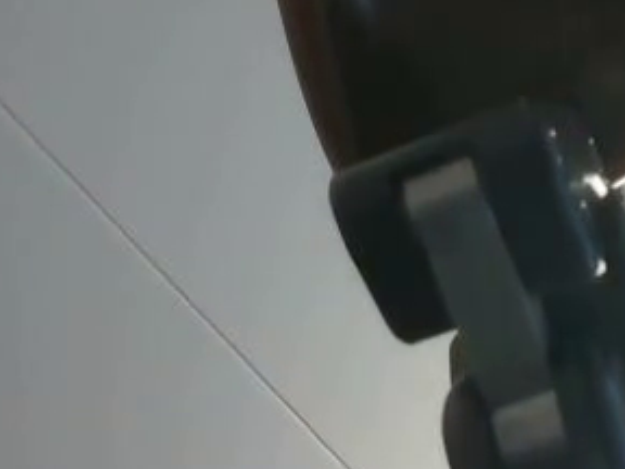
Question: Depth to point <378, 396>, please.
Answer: 5.2 ft

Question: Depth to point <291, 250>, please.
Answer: 4.9 ft

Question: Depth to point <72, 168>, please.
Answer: 4.6 ft

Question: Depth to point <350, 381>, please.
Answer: 5.2 ft

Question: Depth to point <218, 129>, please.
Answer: 4.7 ft

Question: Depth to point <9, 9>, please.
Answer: 4.5 ft

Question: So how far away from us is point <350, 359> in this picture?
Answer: 5.1 ft

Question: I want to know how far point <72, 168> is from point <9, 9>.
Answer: 0.6 ft

